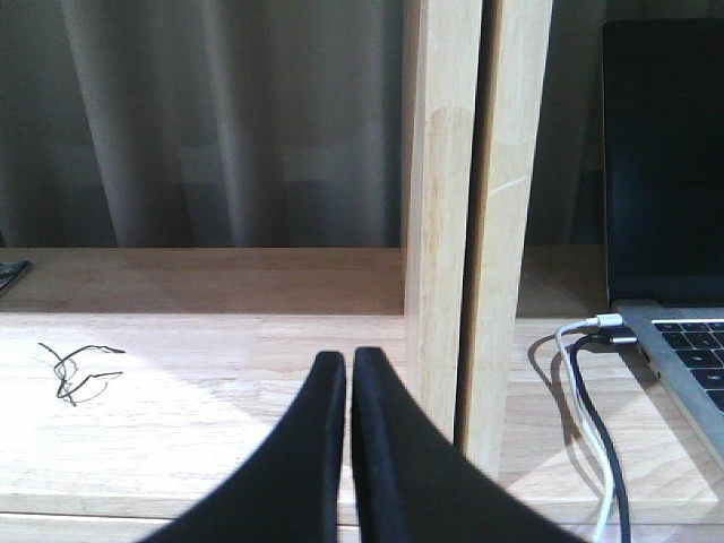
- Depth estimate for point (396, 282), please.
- 503 mm.
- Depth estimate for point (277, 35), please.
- 558 mm.
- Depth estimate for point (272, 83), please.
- 578 mm.
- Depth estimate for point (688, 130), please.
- 436 mm.
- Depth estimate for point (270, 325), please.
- 446 mm.
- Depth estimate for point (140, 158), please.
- 616 mm.
